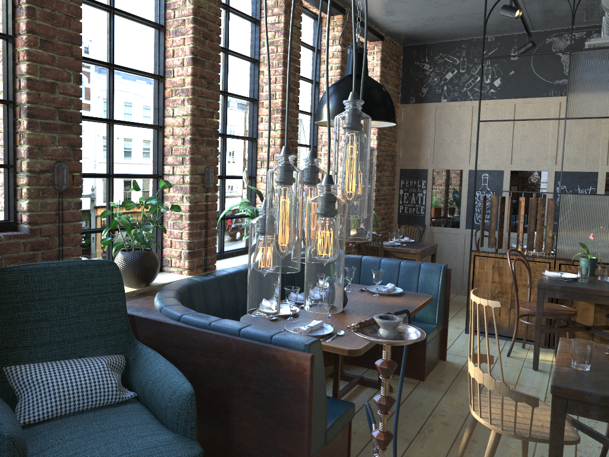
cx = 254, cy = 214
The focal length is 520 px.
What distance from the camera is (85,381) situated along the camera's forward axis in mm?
2260

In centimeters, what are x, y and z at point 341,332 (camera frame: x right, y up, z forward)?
(48, -65, 290)

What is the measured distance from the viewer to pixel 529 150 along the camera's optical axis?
20.9 feet

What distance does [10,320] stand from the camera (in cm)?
230

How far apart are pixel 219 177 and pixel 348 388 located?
6.17ft

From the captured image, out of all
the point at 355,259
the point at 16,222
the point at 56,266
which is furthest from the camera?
the point at 355,259

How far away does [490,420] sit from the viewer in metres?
2.34

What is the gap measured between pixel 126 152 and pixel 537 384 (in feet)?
11.4

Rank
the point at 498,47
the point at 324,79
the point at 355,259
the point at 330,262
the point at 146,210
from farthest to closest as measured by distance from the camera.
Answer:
the point at 498,47, the point at 324,79, the point at 355,259, the point at 146,210, the point at 330,262

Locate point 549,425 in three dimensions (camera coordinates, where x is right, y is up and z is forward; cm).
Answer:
(132, -94, 235)

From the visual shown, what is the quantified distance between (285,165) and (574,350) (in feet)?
6.17

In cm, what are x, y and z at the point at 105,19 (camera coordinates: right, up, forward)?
(-92, 120, 322)

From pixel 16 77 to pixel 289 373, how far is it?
75.0 inches

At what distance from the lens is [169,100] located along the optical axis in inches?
142

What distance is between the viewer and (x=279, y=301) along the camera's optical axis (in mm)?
1217

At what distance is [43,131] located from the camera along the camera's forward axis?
8.45 feet

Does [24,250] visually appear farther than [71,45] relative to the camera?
No

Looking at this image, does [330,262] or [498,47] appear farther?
[498,47]

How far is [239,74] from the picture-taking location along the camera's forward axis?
4.46 metres

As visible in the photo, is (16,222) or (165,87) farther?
(165,87)

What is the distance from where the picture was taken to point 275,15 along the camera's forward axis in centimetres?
453

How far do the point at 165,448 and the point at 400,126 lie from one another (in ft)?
20.1

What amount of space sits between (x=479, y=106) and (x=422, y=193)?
7.25ft
